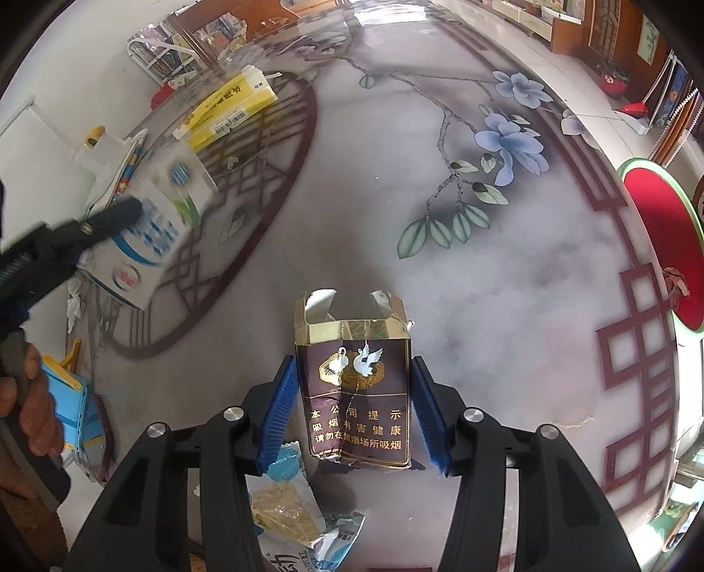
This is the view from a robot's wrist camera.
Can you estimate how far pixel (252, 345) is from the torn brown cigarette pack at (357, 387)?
They're about 8.9 centimetres apart.
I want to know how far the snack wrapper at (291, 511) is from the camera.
It's 11.0 centimetres away.
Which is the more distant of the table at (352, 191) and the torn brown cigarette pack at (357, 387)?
The table, by depth.
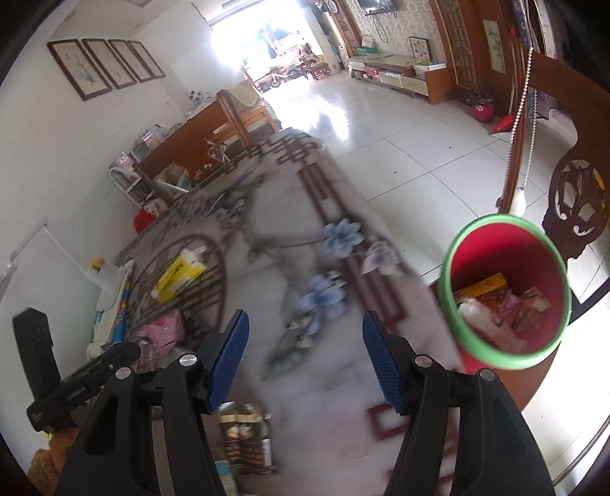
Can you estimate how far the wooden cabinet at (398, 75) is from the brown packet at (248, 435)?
They're about 295.9 centimetres apart.
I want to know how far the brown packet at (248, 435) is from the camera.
It's 18.9 centimetres away.
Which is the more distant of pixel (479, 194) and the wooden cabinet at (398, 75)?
The wooden cabinet at (398, 75), by depth.
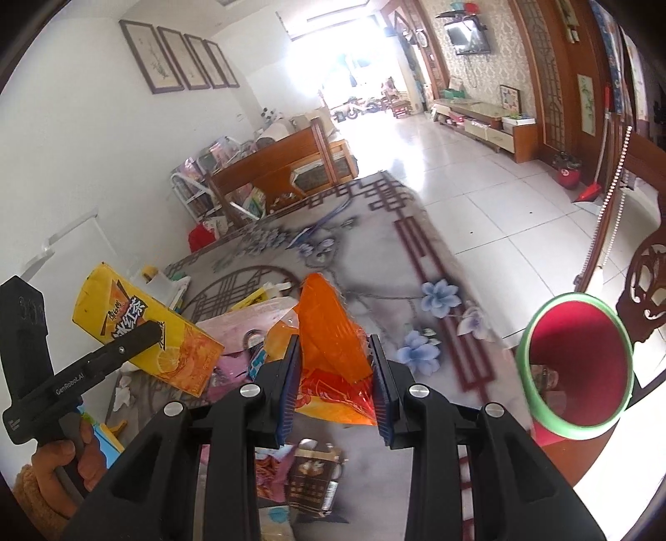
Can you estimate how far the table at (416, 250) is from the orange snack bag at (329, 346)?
They're about 35.7 centimetres apart.
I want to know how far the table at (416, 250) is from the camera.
It's 41.7 centimetres away.
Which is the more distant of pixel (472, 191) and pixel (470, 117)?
Pixel (470, 117), by depth.
